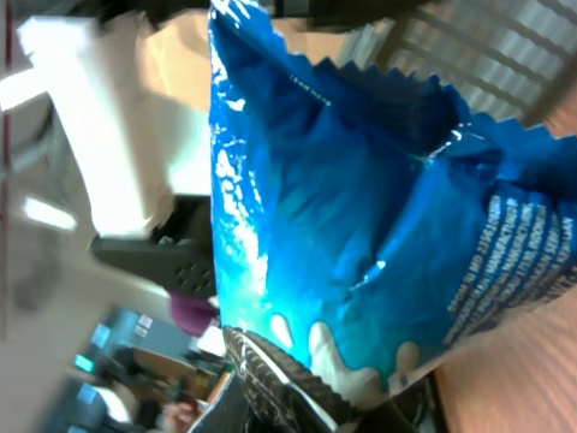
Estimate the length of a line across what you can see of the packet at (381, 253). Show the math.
Actual size ≈ 5.6 cm
Edges: (327, 384), (451, 87)
Size in the image = √((451 - 327)² + (384 - 87)²) = 322 px
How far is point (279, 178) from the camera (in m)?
0.064
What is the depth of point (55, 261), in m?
3.794
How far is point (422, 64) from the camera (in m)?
0.488
